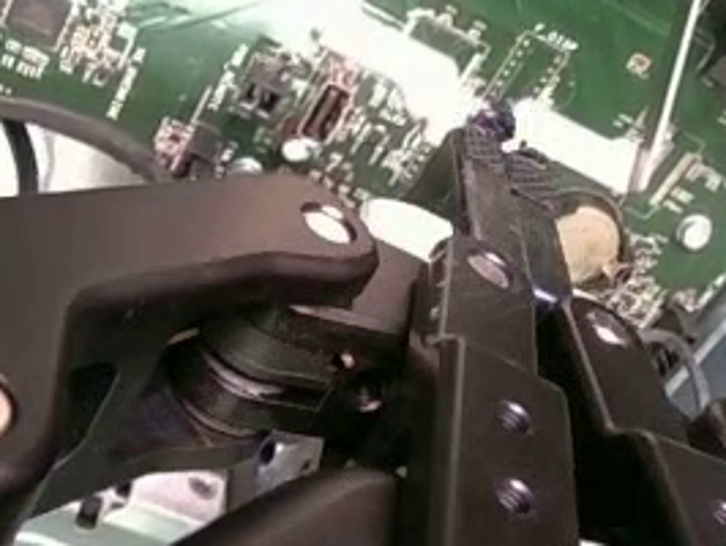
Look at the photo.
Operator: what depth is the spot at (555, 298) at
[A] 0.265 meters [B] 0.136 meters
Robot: [B] 0.136 meters
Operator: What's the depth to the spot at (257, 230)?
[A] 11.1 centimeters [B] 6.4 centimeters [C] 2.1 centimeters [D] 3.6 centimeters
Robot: [A] 11.1 centimeters
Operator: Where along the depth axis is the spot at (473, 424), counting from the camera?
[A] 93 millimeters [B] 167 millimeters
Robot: [A] 93 millimeters
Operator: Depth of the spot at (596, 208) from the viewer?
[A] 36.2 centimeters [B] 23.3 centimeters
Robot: [B] 23.3 centimeters
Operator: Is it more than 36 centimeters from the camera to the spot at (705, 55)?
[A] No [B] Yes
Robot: [A] No
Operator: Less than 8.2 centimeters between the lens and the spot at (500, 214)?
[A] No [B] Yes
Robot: [A] No
